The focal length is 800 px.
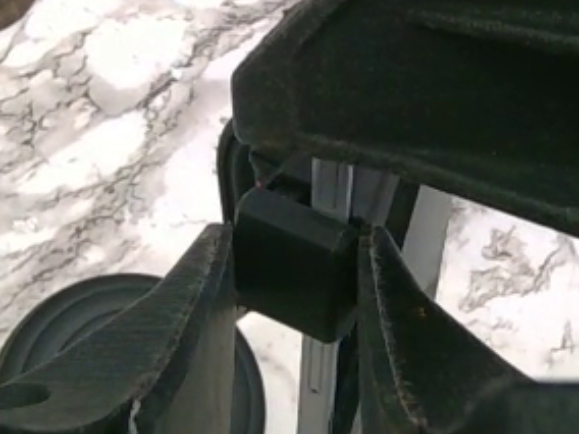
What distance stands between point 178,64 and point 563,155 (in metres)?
0.356

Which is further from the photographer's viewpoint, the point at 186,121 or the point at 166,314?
the point at 186,121

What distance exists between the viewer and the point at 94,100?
1.331 ft

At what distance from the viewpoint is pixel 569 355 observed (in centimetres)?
44.8

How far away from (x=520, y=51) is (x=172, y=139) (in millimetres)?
327

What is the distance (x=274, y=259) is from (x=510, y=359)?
1.026 feet

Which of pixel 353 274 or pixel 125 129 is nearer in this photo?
pixel 353 274

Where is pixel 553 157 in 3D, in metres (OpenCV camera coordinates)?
(0.035, -0.008, 0.104)

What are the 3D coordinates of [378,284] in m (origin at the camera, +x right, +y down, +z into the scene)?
(0.012, 0.009, 0.111)

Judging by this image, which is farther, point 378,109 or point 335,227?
point 335,227

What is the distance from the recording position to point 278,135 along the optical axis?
0.125 m

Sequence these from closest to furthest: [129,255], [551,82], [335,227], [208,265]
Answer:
[551,82], [208,265], [335,227], [129,255]

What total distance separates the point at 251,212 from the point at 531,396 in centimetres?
11.6

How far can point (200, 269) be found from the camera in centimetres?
12.0

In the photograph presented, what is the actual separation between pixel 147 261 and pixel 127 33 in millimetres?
136

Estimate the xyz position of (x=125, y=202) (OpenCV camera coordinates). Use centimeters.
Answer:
(-7.7, -0.7, 38.5)

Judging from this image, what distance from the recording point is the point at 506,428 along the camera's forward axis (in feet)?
0.125

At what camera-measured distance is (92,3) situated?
0.435m

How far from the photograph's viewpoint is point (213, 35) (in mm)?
457

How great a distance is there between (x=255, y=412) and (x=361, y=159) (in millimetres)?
252

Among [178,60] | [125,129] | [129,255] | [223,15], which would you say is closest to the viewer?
[129,255]

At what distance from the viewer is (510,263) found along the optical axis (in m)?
0.463

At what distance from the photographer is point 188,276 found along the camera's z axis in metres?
0.117
